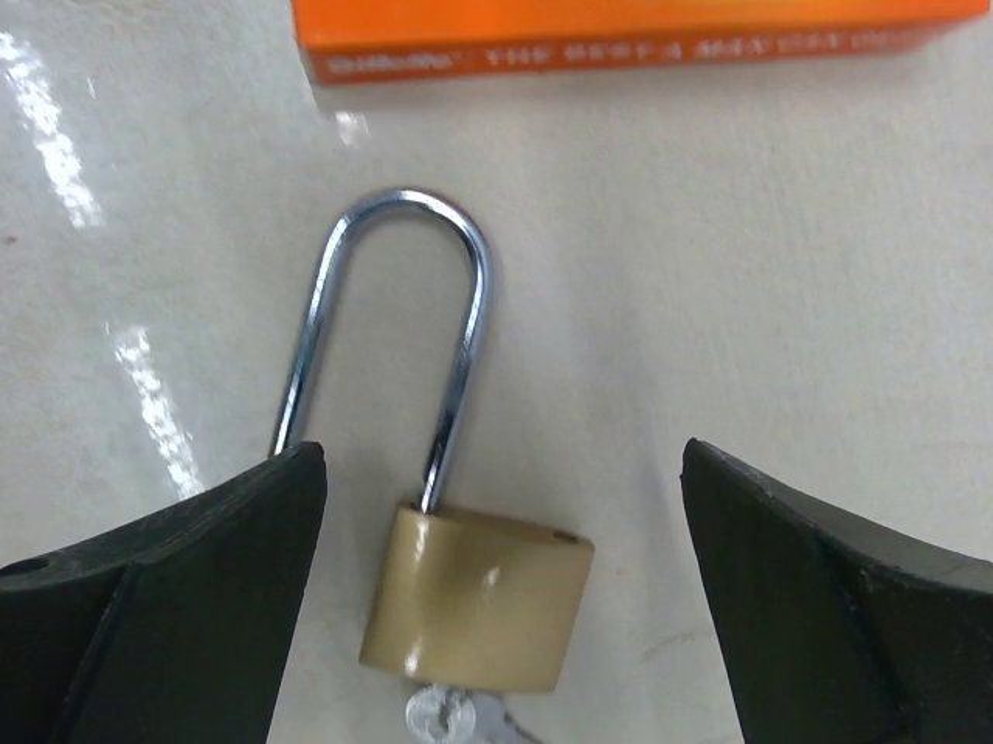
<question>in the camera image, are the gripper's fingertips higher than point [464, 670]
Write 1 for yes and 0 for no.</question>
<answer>1.</answer>
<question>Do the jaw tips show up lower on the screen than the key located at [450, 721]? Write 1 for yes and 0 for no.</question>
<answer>0.</answer>
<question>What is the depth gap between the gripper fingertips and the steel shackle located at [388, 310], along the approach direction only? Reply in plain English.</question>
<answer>Around 4 cm forward.</answer>
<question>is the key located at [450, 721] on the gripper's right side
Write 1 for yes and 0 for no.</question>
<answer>0</answer>
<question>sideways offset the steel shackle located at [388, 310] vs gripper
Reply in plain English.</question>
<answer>3 cm left.</answer>
